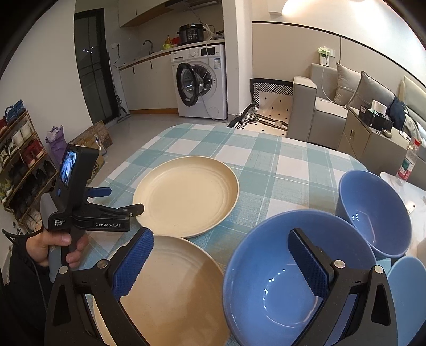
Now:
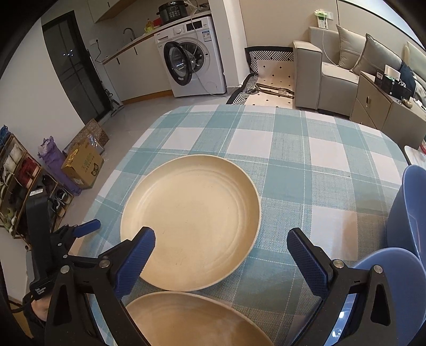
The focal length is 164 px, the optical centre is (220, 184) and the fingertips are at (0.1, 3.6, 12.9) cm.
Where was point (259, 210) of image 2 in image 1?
[237, 196]
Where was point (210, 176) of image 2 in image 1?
[205, 172]
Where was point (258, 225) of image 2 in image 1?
[233, 205]
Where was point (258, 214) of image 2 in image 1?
[236, 198]
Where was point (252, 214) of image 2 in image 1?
[232, 198]
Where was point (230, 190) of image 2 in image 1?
[219, 182]
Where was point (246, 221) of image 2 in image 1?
[228, 201]
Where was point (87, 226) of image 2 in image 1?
[101, 190]
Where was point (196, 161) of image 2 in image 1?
[196, 161]
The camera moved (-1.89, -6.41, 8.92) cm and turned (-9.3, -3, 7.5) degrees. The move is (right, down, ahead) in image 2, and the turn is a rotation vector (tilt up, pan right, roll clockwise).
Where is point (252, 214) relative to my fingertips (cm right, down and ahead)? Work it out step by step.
In image 1: (232, 198)
Lens distortion: small
Without the rotation = (232, 198) rotated by (9.3, 3, -7.5) degrees = (241, 169)
Disparity in y = 169 - 214 = -45 px
Pixels from centre = 169 - 184 = -15 px
Depth = (focal length * move down - pixels from centre * move ahead) / disparity = (164 * (-6.41) - (-15) * 8.92) / (-45) = (-1051.24 - (-133.8)) / (-45) = -917.44 / (-45) = 20.4 cm
Right of the camera: about 4.0 cm
Down from the camera: about 3.9 cm
From the fingertips = (right, down, depth) - fingertips = (4.0, 3.9, 20.4) - (0.1, 3.6, 12.9) = (3.9, 0.3, 7.5) cm
Would the fingertips close on that exact spot? no
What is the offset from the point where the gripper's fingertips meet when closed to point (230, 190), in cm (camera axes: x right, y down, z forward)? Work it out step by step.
In image 1: (219, 182)
Lens distortion: small
Without the rotation = (219, 182) rotated by (9.3, 3, -7.5) degrees = (226, 155)
Disparity in y = 155 - 190 = -35 px
Pixels from centre = 155 - 184 = -29 px
Depth = (focal length * move down - pixels from centre * move ahead) / disparity = (164 * (-6.41) - (-29) * 8.92) / (-35) = (-1051.24 - (-258.68)) / (-35) = -792.56 / (-35) = 22.6 cm
Right of the camera = (x - centre x) * depth / focal length = (230 - 220) * 22.6 / 164 = 1.4 cm
Down from the camera = (y - centre y) * depth / focal length = (190 - 184) * 22.6 / 164 = 0.8 cm
From the fingertips = (right, down, depth) - fingertips = (1.4, 0.8, 22.6) - (0.1, 3.6, 12.9) = (1.3, -2.8, 9.7) cm
Would the fingertips close on that exact spot? no
